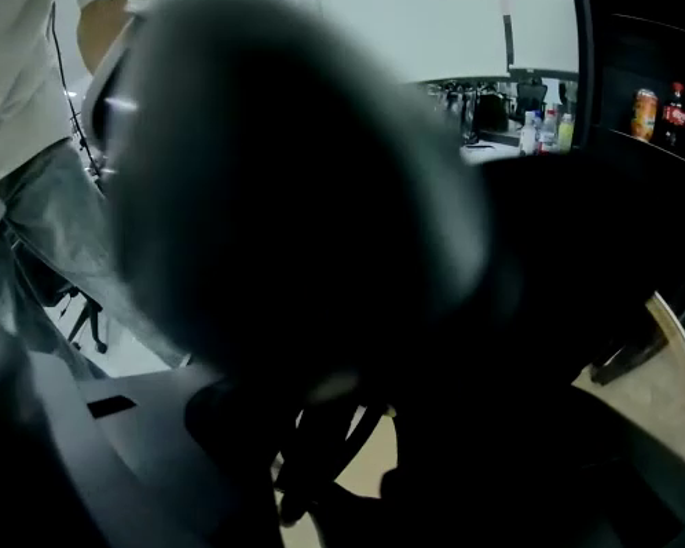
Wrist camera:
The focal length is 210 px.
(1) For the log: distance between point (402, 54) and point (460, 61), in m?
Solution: about 0.466 meters
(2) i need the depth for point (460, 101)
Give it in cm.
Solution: about 78.3 centimeters
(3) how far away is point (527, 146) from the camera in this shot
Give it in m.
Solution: about 0.620 meters
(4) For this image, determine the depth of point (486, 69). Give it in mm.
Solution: about 594 millimeters
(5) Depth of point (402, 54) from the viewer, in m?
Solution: about 0.890 meters
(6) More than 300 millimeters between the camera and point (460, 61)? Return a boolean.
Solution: true
